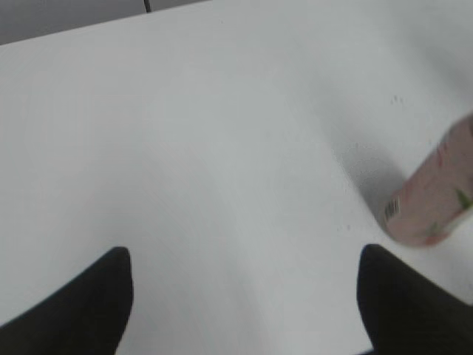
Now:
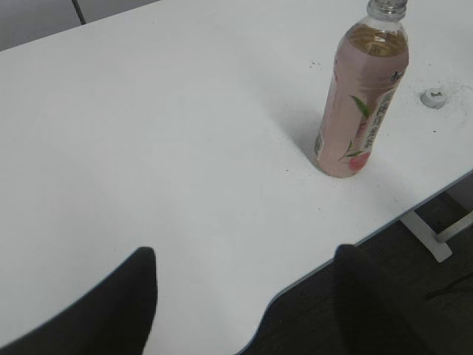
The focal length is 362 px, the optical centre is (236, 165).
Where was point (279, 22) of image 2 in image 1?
[363, 35]
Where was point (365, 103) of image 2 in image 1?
[469, 199]
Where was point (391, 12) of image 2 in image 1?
out of view
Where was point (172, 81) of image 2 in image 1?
[236, 95]
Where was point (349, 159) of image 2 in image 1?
[426, 235]
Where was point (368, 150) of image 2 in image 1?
[452, 231]
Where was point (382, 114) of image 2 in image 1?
out of view
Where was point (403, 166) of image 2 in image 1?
out of view
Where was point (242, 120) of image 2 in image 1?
[306, 156]
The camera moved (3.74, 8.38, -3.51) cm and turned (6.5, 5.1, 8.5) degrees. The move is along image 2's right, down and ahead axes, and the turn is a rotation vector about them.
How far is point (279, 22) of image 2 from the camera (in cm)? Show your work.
In image 1: (363, 35)
Lens distortion: small
Without the rotation = (363, 35) rotated by (-6.5, -5.1, -8.5) degrees = (308, 68)
Shift in y = 68 - 22 = 46 px
Pixels from centre = 68 - 165 = -97 px
Depth = (focal length * move down - pixels from centre * move ahead) / shift = (362 * 8.38 - (-97) * (-3.51)) / 46 = (3033.56 - 340.47) / 46 = 2693.09 / 46 = 58.5 cm
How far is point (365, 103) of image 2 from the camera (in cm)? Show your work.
In image 1: (469, 199)
Lens distortion: small
Without the rotation = (469, 199) rotated by (-6.5, -5.1, -8.5) degrees = (433, 207)
Shift in y = 207 - 103 = 104 px
Pixels from centre = 207 - 165 = 42 px
Depth = (focal length * move down - pixels from centre * move ahead) / shift = (362 * 8.38 - 42 * (-3.51)) / 104 = (3033.56 - (-147.42)) / 104 = 3180.98 / 104 = 30.6 cm
